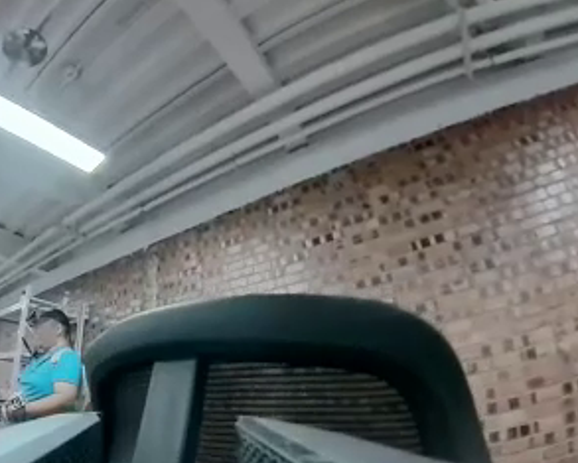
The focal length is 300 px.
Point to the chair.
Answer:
[322,357]

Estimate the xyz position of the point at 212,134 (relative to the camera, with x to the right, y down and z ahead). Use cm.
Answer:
(-41.5, -57.1, 169.0)

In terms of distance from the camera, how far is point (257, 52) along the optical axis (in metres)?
1.557

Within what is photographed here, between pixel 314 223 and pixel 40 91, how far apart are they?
1.932 metres

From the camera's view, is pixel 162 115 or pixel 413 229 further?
pixel 162 115

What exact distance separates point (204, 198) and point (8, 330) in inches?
128.28

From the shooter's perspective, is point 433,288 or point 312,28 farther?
point 312,28

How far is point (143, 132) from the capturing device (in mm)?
1989

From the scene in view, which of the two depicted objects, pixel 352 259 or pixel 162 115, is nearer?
pixel 352 259

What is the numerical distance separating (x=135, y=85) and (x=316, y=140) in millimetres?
1220

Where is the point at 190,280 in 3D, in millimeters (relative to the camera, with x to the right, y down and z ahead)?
(-654, 334, 1941)

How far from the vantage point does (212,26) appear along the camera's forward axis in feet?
4.393

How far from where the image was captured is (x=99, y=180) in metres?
2.243

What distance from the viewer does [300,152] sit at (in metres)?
2.050

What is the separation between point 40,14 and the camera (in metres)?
1.066

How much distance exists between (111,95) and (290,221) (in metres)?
1.415

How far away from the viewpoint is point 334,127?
2.038 metres

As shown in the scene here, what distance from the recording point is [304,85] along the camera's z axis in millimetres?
1570
